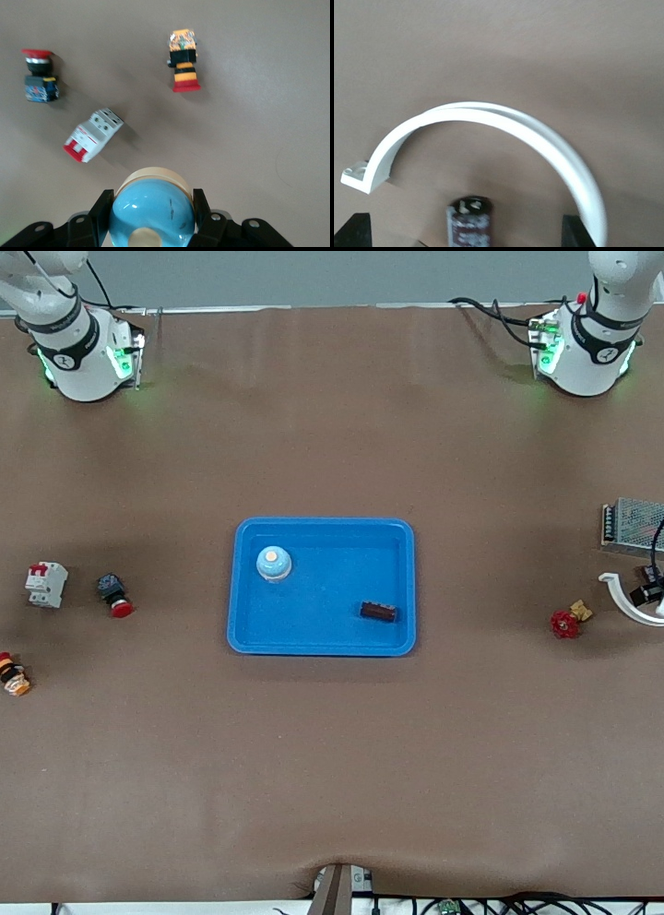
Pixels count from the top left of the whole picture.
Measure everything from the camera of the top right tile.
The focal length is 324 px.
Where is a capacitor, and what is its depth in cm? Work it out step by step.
Position in the image: (472, 235)
Opposite edges: (447, 238), (491, 238)
Size in pixels = 491 - 447 = 44 px
Actual size ≈ 2.8 cm
Depth = focal length · actual size / size in pixels = 324 · 2.8 / 44 = 20.6 cm
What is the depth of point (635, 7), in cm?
16.7
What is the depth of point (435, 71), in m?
0.213
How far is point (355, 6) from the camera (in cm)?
22.2
